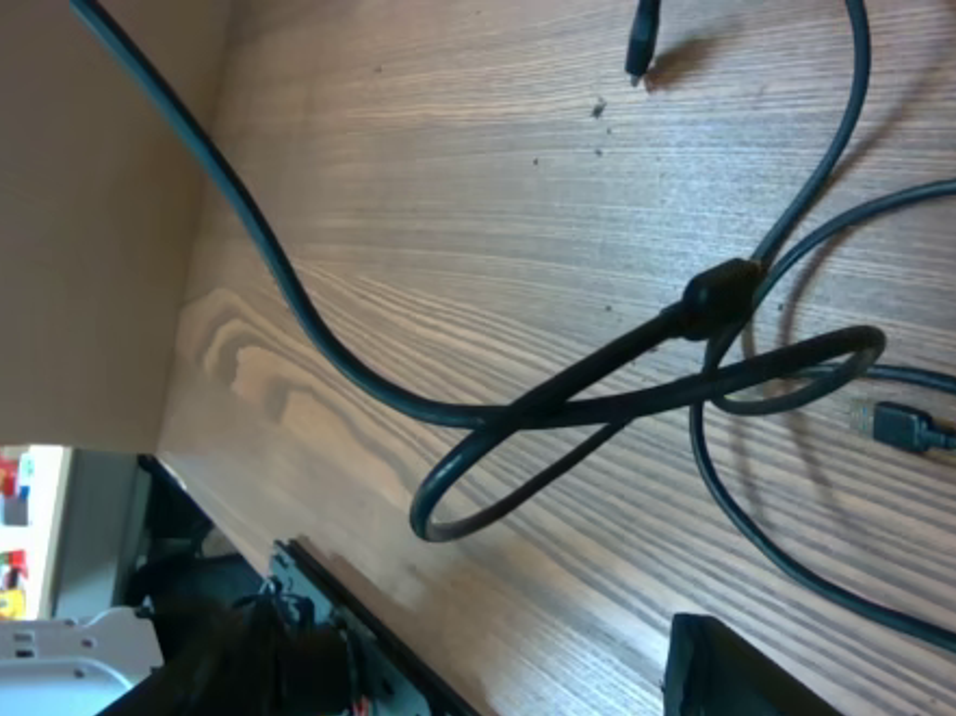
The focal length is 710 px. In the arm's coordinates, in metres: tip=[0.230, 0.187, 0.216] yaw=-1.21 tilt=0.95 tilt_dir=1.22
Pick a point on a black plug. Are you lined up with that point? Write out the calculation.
Black plug: pixel (638, 53)
Where the gripper would land if lowered straight down: (947, 548)
Offset right in the picture ≈ -0.112 m
Offset up in the picture ≈ 0.236 m
Picture right, in the arm's axes = (cos(yaw), sin(yaw)) = (cos(-1.21), sin(-1.21)) = (0.353, -0.936)
Picture up, in the arm's axes = (-sin(yaw), cos(yaw)) = (0.936, 0.353)
Move = offset right × picture right + offset up × picture up = -0.112 × (0.353, -0.936) + 0.236 × (0.936, 0.353) = (0.181, 0.188) m
Goal = tip + move = (0.230, 0.187) + (0.181, 0.188) = (0.411, 0.375) m
Length of the move = √(0.181² + 0.188²) = 0.261 m
Lined up (within 0.02 m)? 0.261 ≥ 0.02, so no
